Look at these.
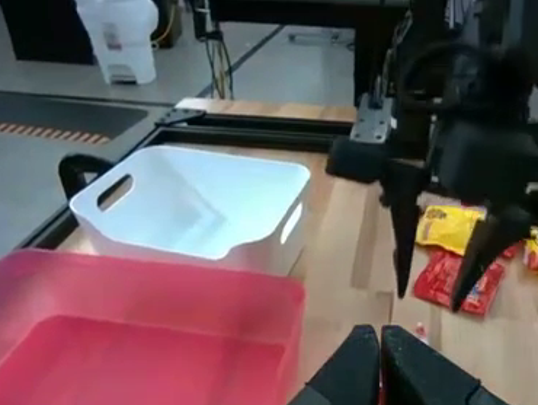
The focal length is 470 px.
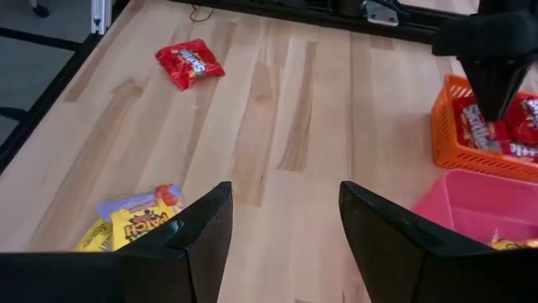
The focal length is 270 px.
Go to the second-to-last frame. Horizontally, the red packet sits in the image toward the right.
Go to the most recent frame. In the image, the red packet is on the left.
